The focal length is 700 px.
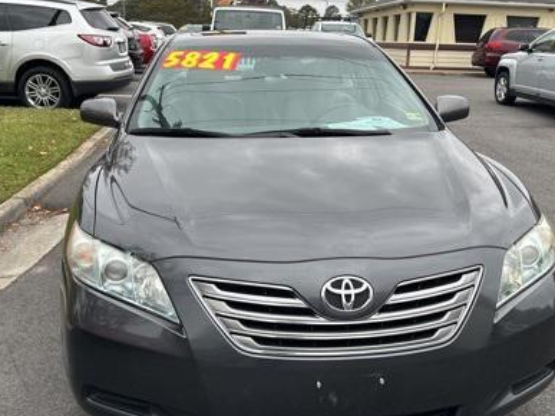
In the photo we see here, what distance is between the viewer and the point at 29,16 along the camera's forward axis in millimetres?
10593

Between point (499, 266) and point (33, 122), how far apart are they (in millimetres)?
7957

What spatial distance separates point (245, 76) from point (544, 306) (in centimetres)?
221

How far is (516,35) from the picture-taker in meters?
22.3

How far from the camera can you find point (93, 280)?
8.10 ft

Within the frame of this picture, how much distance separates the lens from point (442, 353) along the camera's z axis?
227cm

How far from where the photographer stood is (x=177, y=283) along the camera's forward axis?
231 centimetres

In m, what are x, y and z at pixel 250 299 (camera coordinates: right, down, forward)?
(-0.09, 0.29, 2.26)

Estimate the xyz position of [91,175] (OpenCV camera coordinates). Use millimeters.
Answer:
(-850, -148, 3189)

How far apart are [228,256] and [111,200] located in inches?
27.2

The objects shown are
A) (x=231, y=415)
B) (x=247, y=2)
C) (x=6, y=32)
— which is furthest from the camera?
(x=247, y=2)

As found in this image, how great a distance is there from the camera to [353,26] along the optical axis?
21325 millimetres

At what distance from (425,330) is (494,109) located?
12.9 m

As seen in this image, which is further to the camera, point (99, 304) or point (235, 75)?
point (235, 75)

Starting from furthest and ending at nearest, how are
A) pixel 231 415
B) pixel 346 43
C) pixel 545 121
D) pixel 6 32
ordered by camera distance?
pixel 545 121 > pixel 6 32 > pixel 346 43 > pixel 231 415

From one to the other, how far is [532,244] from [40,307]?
2.79 m

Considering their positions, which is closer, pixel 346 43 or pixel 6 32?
pixel 346 43

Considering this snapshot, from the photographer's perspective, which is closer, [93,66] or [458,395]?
[458,395]

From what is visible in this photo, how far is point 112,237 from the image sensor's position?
2.52 meters

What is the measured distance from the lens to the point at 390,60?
173 inches

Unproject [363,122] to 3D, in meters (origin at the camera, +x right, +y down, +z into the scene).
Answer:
(0.45, -0.45, 3.69)

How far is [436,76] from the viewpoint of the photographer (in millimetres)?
25086

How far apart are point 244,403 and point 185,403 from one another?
198mm
